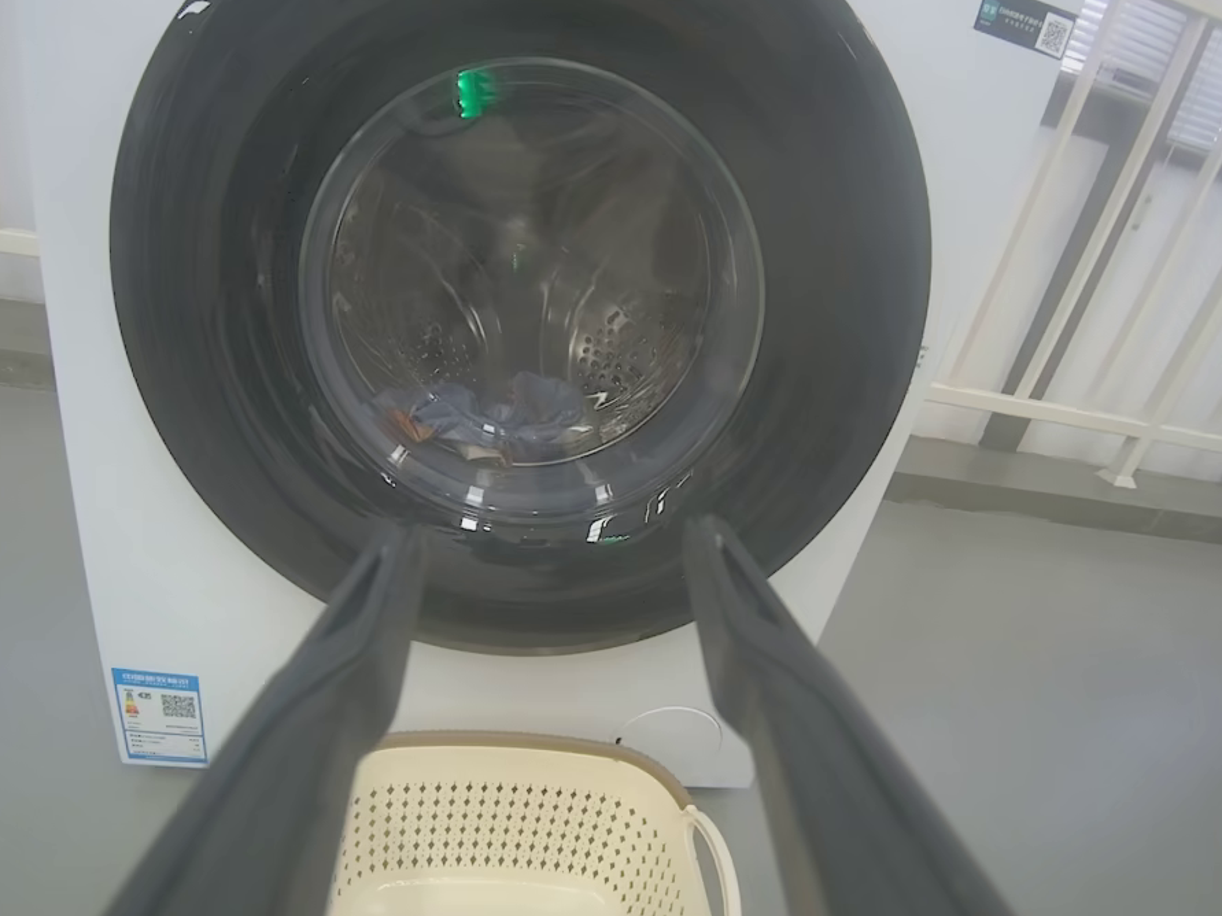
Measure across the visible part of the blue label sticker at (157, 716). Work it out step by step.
Actual span: about 6.9 cm
Edges: (121, 721), (201, 712)
Span in pixels = sqrt((201 - 121)^2 + (721 - 712)^2) = 81 px
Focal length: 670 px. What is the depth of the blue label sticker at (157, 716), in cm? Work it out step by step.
Distance from the camera = focal length * actual span / span in pixels = 670 * 6.9 / 81 = 57.1 cm
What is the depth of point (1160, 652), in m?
1.097
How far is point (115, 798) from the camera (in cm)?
55.6
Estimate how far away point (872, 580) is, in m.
1.139
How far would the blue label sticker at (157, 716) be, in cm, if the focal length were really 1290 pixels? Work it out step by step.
Distance from the camera = focal length * actual span / span in pixels = 1290 * 6.9 / 81 = 109.9 cm
